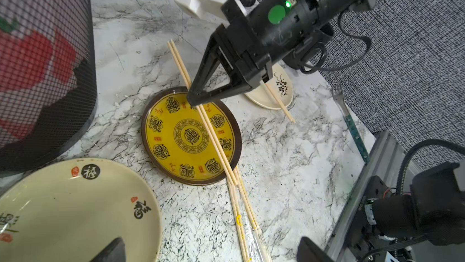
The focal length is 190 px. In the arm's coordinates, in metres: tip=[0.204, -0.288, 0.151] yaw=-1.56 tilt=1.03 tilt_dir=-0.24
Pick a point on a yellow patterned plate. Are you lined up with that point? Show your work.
Yellow patterned plate: pixel (163, 149)
Spot straight below the gripper: (162, 248)
Offset right in the picture ≈ -0.010 m
Offset up in the picture ≈ 0.110 m
Picture right, in the arm's axes = (cos(yaw), sin(yaw)) = (cos(-1.56), sin(-1.56)) = (0.011, -1.000)
Picture up, in the arm's axes = (-sin(yaw), cos(yaw)) = (1.000, 0.011)
Move = offset right * picture right + offset up * picture up = -0.010 * (0.011, -1.000) + 0.110 * (1.000, 0.011) = (0.110, 0.011) m
Target = tip + move = (0.204, -0.288) + (0.110, 0.011) = (0.314, -0.277) m
Distance to move = sqrt(0.110^2 + 0.011^2) = 0.111 m
Lined up (within 0.02 m)? 0.111 >= 0.02, so no
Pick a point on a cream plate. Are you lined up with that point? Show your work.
Cream plate: pixel (50, 216)
Spot straight below the gripper: (162, 248)
Offset right in the picture ≈ -0.109 m
Offset up in the picture ≈ 0.025 m
Picture right, in the arm's axes = (cos(yaw), sin(yaw)) = (cos(-1.56), sin(-1.56)) = (0.011, -1.000)
Picture up, in the arm's axes = (-sin(yaw), cos(yaw)) = (1.000, 0.011)
Move = offset right * picture right + offset up * picture up = -0.109 * (0.011, -1.000) + 0.025 * (1.000, 0.011) = (0.024, 0.109) m
Target = tip + move = (0.204, -0.288) + (0.024, 0.109) = (0.228, -0.179) m
Distance to move = sqrt(0.024^2 + 0.109^2) = 0.112 m
Lined up (within 0.02 m)? 0.112 >= 0.02, so no
